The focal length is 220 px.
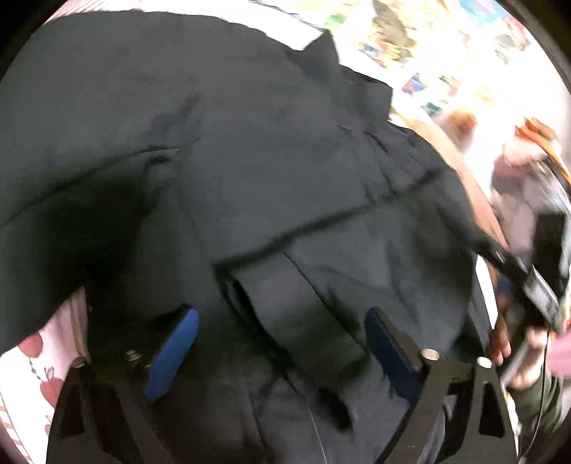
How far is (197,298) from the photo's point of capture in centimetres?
10.2

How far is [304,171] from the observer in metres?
0.154

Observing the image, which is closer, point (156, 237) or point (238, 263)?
point (156, 237)

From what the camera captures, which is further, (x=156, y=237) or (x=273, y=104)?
(x=273, y=104)

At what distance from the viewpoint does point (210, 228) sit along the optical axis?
115mm

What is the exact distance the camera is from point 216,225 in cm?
11.7

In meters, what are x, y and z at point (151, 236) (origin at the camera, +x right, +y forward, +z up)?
(-0.066, 0.097, 0.006)

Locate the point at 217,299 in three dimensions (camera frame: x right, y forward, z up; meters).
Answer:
(-0.033, 0.108, -0.026)

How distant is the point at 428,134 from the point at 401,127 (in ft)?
1.381

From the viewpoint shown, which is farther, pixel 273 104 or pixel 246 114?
pixel 273 104

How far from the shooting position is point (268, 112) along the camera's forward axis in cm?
15.4

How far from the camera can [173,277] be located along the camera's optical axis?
0.321 ft

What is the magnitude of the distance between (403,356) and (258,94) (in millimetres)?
201

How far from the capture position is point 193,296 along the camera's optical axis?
10.1 cm

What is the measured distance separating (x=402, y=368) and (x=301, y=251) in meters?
0.090

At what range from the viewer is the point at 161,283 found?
0.094m

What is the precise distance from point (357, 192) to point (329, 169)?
0.035 meters

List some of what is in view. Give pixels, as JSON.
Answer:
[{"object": "bed sheet", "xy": [39, 364]}, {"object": "jacket", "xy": [285, 285]}]
